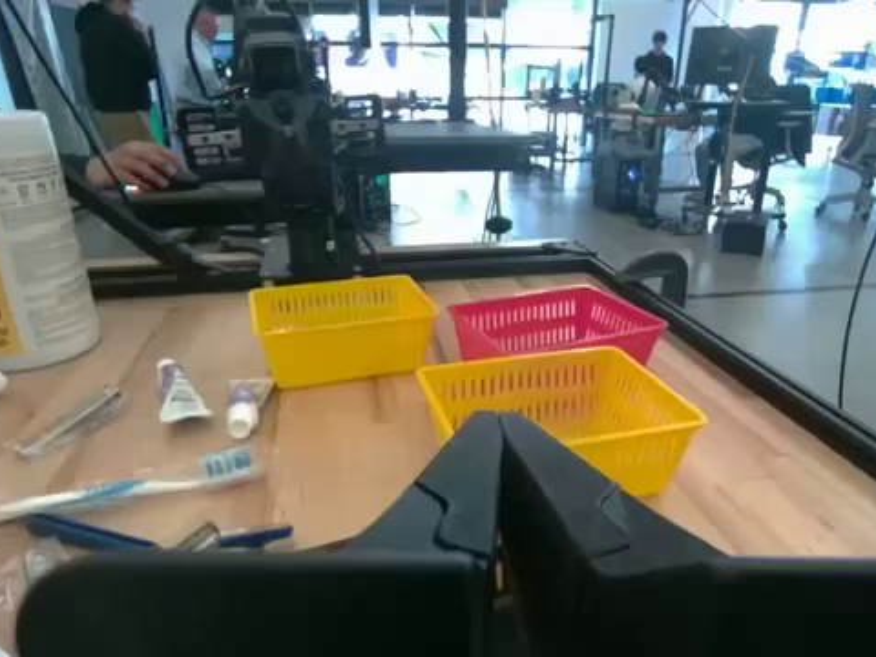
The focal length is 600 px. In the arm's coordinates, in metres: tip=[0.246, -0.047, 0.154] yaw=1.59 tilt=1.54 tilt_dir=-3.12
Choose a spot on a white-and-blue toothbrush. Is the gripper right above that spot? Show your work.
White-and-blue toothbrush: pixel (225, 466)
Spot straight below the gripper: below the image
Gap right in the image ≈ -0.150 m
Gap up in the image ≈ 0.218 m
Image right, in the arm's axes = (cos(yaw), sin(yaw)) = (cos(1.59), sin(1.59)) = (-0.019, 1.000)
Image up, in the arm's axes = (-sin(yaw), cos(yaw)) = (-1.000, -0.019)
Move = gap right × image right + gap up × image up = -0.150 × (-0.019, 1.000) + 0.218 × (-1.000, -0.019) = (-0.215, -0.154) m
Goal = tip + move = (0.246, -0.047) + (-0.215, -0.154) = (0.031, -0.201) m
Length of the move = √((-0.215)² + (-0.154)²) = 0.264 m
Lined up (within 0.02 m)? 0.264 ≥ 0.02, so no
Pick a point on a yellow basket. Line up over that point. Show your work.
Yellow basket: pixel (603, 404)
Spot straight below the gripper: below the image
Gap right in the image ≈ 0.104 m
Gap up in the image ≈ 0.292 m
Image right, in the arm's axes = (cos(yaw), sin(yaw)) = (cos(1.59), sin(1.59)) = (-0.019, 1.000)
Image up, in the arm's axes = (-sin(yaw), cos(yaw)) = (-1.000, -0.019)
Move = gap right × image right + gap up × image up = 0.104 × (-0.019, 1.000) + 0.292 × (-1.000, -0.019) = (-0.294, 0.098) m
Goal = tip + move = (0.246, -0.047) + (-0.294, 0.098) = (-0.048, 0.051) m
Length of the move = √((-0.294)² + 0.098²) = 0.310 m
Already lined up (within 0.02 m)? 0.310 ≥ 0.02, so no
